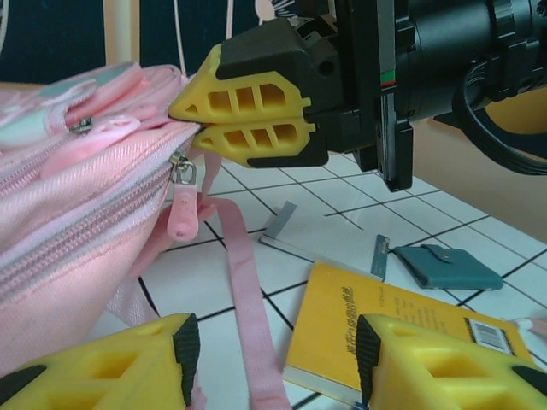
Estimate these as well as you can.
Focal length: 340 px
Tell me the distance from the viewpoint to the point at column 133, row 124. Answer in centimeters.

14.6

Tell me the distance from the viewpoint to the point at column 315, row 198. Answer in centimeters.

53.4

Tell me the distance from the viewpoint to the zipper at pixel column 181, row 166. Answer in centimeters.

14.4

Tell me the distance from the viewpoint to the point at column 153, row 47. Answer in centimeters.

46.6

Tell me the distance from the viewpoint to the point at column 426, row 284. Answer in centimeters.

37.4

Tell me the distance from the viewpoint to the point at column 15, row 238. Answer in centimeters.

11.0

